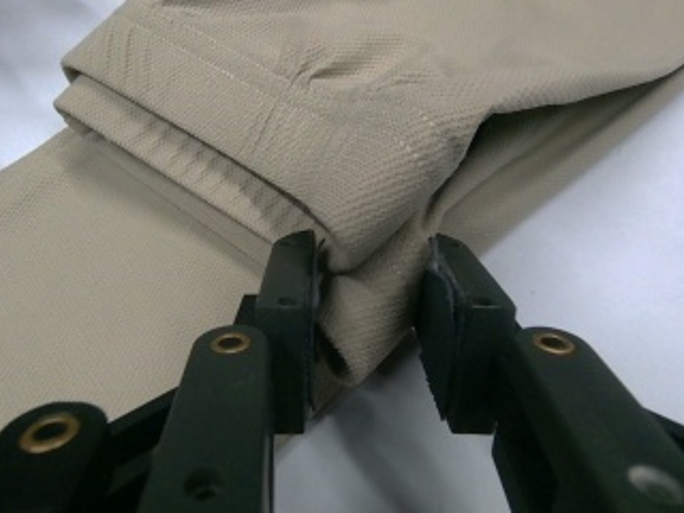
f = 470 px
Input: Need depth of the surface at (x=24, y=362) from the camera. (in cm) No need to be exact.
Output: Roughly 12 centimetres.
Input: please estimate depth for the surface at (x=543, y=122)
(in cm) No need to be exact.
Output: Roughly 13 centimetres.
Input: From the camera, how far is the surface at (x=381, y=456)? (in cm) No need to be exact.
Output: Roughly 10 centimetres.
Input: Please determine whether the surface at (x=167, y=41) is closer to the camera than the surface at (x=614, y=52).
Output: Yes.
